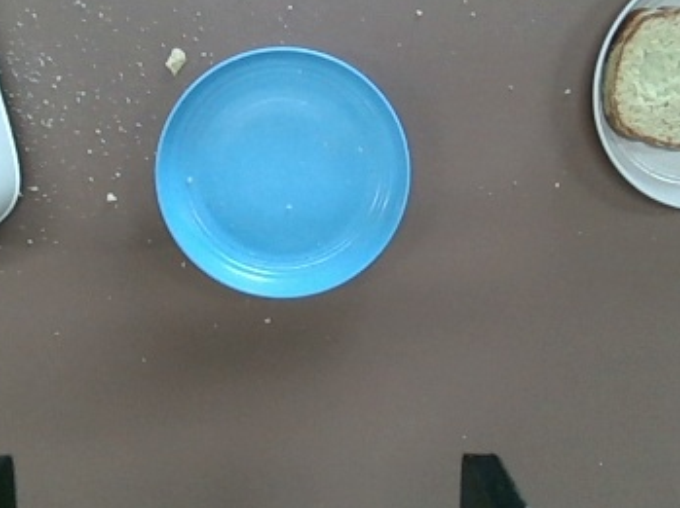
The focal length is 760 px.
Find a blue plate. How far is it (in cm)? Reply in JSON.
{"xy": [285, 172], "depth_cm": 60.4}
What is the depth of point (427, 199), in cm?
61.7
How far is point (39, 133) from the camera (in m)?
0.596
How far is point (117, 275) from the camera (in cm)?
62.0
